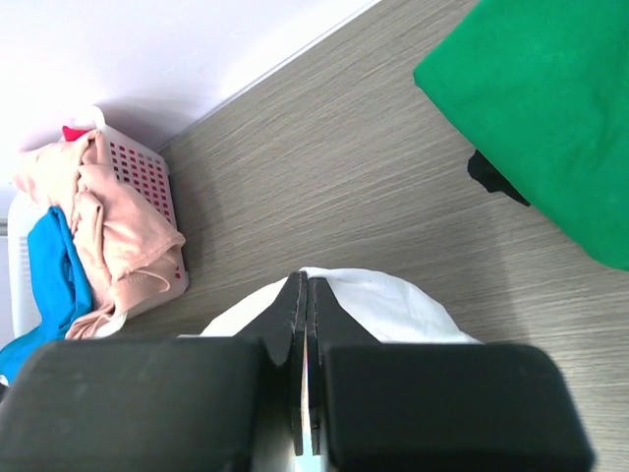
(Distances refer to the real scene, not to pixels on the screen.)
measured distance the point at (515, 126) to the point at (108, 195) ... 0.349 metres
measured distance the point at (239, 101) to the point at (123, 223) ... 0.186 metres
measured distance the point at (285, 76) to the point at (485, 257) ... 0.266 metres
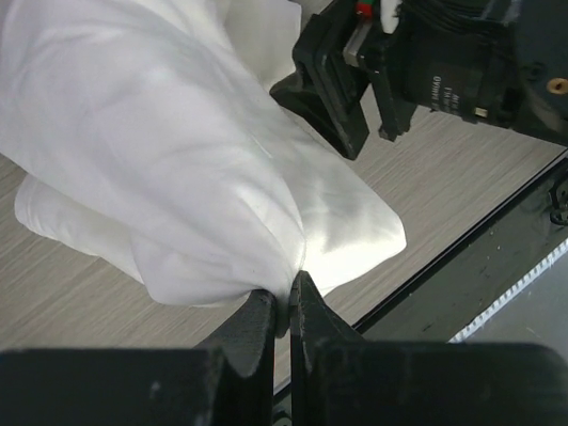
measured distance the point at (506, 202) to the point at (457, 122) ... 0.137 metres
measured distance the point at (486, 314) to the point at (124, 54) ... 0.520 metres
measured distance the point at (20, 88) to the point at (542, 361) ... 0.231 metres
